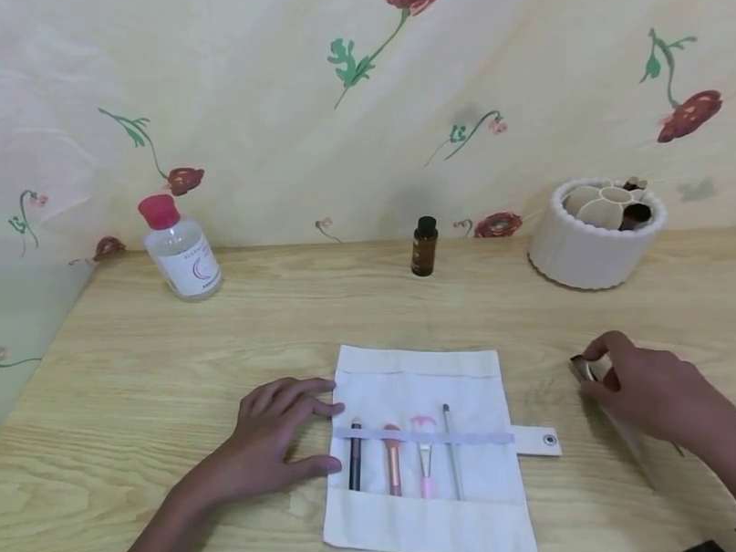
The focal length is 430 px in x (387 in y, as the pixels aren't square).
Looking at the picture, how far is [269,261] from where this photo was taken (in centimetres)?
67.5

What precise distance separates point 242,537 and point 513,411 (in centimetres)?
31.5

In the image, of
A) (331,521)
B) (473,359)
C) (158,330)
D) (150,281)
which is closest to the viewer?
(331,521)

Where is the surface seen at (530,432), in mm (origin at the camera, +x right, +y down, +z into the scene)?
(164, 177, 466)

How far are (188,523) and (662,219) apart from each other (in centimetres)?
60.9

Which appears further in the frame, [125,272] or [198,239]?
[125,272]

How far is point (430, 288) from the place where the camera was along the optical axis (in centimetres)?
62.2

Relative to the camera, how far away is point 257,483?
0.40 metres

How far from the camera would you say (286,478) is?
416mm

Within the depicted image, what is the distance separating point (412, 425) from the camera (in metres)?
0.47

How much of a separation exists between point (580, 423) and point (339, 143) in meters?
0.44

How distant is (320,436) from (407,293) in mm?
246

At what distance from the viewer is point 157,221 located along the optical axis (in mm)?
516

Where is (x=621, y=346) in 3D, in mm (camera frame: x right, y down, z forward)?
(245, 76, 453)

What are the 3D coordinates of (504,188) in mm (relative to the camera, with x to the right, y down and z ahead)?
(185, -134, 619)

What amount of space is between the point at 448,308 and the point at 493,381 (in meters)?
0.13

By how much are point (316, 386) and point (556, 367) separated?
0.28 metres

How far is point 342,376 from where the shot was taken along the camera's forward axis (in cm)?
52.2

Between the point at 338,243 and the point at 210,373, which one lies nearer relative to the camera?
the point at 210,373

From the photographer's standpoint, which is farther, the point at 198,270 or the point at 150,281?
the point at 150,281

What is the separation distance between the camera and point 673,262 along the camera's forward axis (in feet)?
2.05

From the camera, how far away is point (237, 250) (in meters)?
0.69

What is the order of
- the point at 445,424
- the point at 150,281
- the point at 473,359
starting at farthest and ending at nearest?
the point at 150,281 > the point at 473,359 > the point at 445,424
